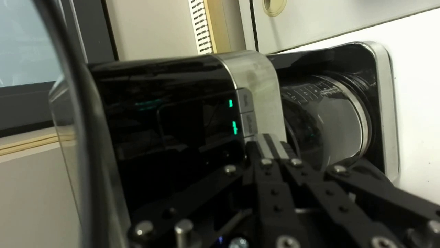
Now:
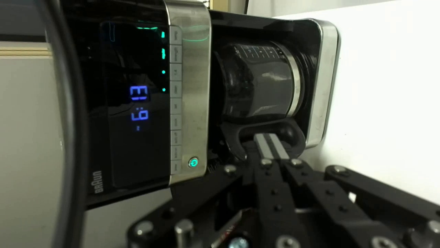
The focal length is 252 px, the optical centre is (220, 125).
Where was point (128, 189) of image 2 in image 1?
out of view
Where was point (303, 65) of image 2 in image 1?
[360, 94]
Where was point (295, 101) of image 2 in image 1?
[365, 138]
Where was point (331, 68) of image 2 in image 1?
[391, 91]
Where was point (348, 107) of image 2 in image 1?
[423, 130]
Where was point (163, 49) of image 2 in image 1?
[233, 121]
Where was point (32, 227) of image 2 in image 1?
out of view
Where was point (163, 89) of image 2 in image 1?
hidden
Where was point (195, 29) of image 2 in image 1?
[263, 87]
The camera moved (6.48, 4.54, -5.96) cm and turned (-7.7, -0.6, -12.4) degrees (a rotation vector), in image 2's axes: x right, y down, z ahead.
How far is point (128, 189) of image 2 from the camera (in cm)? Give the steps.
In image 1: out of view, so can't triangulate
Depth ≈ 24.6 cm
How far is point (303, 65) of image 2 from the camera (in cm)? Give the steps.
In image 1: (360, 94)
Lens distortion: small
With the camera's turn undone = (360, 94) rotated by (7.7, 0.6, 12.4) degrees = (373, 91)
Shift in x = 373 − 303 = 70 px
Pixels from centre = 373 − 220 = 153 px
Depth = (focal length × move right − pixels from centre × move ahead) / shift = (252 × 6.48 − 153 × (-5.96)) / 70 = (1632.96 − (-911.88)) / 70 = 2544.84 / 70 = 36.4 cm
